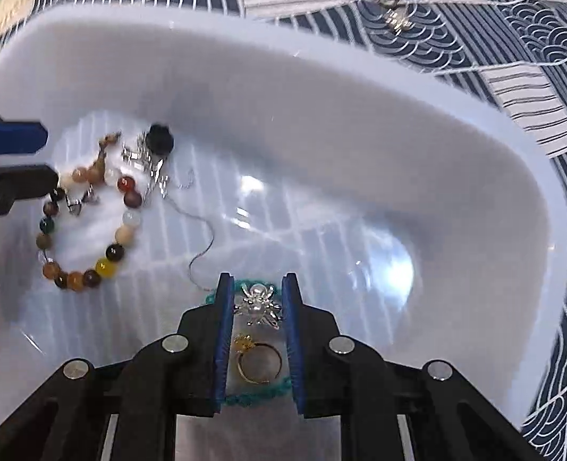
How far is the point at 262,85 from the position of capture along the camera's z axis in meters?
0.11

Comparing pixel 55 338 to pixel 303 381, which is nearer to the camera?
pixel 303 381

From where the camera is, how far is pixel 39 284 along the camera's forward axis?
6.04 inches

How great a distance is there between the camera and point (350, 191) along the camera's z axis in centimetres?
14.9

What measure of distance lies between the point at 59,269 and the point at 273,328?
0.12 meters

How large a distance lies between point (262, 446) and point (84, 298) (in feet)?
0.39

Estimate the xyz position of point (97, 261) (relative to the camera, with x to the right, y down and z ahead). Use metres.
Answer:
(-0.098, 0.018, 0.153)

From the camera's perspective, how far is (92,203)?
0.16 metres

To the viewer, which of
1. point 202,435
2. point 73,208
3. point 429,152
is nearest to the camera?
point 429,152

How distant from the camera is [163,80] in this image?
131mm

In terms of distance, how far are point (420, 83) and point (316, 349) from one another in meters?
0.09

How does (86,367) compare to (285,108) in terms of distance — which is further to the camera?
(285,108)

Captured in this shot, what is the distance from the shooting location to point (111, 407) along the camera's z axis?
64 mm

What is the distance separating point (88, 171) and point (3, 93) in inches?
2.92

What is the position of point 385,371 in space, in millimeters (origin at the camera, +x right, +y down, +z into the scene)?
(26, 35, 73)

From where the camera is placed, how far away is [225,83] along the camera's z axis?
0.12 meters

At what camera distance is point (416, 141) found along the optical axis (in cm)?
10.4
